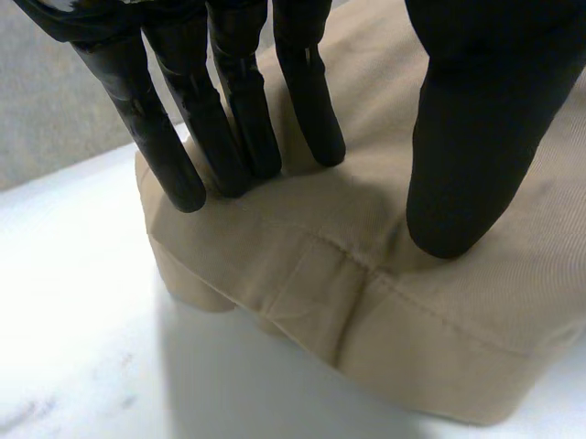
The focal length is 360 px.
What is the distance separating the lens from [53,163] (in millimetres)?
613

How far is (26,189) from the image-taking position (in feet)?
1.894

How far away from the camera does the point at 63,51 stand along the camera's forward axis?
55.9cm

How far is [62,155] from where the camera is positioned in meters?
0.614

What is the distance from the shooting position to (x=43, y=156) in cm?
60.4

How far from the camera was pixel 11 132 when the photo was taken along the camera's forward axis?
1.886 ft

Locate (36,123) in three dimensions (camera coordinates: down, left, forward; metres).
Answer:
(-0.163, 0.421, 0.582)

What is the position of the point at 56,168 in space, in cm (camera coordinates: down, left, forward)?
(-9.3, 41.0, 61.6)

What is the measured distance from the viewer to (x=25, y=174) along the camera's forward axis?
60.4cm

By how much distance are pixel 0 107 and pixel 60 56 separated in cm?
12.4

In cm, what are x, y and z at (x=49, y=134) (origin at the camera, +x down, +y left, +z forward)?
(-14.7, 40.8, 59.5)

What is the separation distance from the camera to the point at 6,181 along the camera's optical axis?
0.599 meters

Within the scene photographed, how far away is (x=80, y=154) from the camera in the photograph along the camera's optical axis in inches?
24.49
